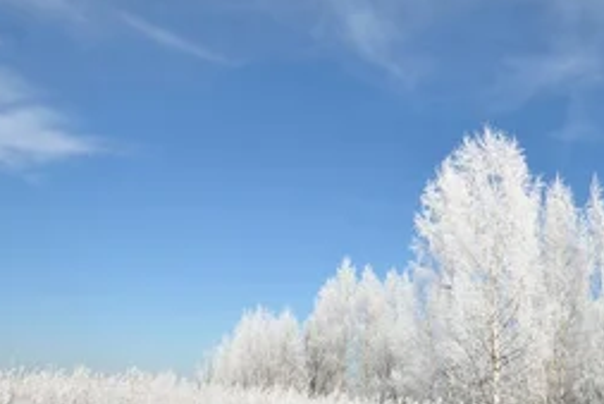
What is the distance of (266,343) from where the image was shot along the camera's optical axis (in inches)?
2737

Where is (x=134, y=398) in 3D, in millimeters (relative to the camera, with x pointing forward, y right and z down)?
(12719, -2852, 3423)

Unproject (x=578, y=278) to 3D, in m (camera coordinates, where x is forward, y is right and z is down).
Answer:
(32.32, 13.34, 3.67)

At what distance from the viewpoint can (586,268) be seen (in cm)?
3165

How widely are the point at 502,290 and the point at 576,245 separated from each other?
6853 mm

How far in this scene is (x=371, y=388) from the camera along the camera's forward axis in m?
54.5

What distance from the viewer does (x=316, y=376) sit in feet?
189

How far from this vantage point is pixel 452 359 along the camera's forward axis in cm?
2989

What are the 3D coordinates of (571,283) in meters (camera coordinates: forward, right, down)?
(32.54, 13.08, 3.92)

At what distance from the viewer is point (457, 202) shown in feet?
93.4

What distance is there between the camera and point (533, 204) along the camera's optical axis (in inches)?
1127

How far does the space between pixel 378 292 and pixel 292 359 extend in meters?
11.4

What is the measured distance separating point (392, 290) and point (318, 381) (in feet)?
32.0

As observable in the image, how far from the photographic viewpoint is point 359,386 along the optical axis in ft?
179

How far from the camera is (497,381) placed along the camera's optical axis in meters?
26.5
